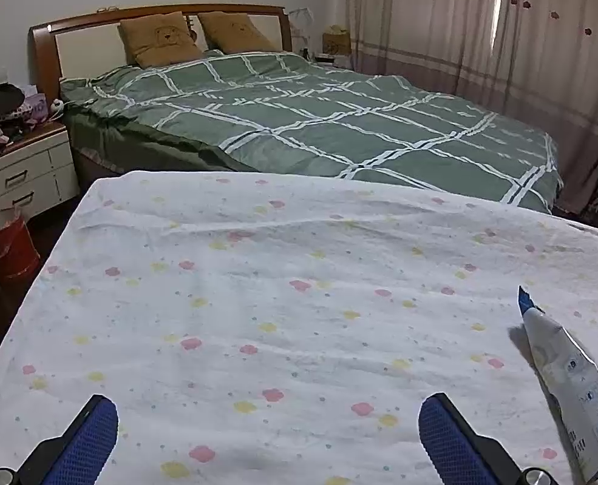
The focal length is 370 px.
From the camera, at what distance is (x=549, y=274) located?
259mm

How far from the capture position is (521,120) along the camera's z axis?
2.443 m

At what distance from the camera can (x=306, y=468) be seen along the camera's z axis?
0.130m

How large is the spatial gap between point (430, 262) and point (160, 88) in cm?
164.2

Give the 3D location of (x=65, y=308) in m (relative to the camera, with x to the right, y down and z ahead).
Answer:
(-0.138, 0.036, 0.189)

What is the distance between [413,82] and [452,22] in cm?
66.2

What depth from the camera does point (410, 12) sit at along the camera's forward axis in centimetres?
262.3

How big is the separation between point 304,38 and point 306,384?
11.110 ft

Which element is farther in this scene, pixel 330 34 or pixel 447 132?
pixel 330 34

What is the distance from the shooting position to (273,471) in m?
0.127

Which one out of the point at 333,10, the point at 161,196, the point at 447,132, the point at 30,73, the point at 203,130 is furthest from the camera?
the point at 333,10

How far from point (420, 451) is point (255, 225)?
17.6cm

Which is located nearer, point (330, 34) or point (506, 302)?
point (506, 302)

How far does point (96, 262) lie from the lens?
8.79 inches

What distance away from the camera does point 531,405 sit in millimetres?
161

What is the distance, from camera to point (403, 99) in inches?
68.36

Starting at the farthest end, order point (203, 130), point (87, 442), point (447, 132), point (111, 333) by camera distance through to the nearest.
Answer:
point (447, 132) → point (203, 130) → point (111, 333) → point (87, 442)

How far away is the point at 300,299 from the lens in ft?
0.695

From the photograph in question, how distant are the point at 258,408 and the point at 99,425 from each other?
0.258ft

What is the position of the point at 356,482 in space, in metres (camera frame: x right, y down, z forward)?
(0.025, 0.094, 0.126)

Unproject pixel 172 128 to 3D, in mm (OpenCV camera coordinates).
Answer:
(-388, -372, 1097)

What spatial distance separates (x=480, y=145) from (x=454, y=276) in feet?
3.822

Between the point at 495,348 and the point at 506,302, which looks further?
the point at 506,302
